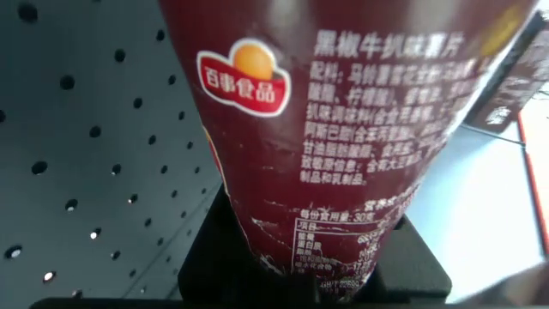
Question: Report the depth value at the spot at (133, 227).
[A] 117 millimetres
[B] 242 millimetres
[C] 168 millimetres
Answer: [C]

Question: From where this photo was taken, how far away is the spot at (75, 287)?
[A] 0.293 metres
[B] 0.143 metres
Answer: [B]

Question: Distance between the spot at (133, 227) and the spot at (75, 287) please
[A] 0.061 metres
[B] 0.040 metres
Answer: [B]

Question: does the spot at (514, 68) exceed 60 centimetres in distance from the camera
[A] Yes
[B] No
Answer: [B]

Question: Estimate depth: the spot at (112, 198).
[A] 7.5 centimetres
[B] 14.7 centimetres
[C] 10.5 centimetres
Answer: [B]

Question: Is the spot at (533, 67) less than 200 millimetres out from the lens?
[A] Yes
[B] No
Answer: [B]

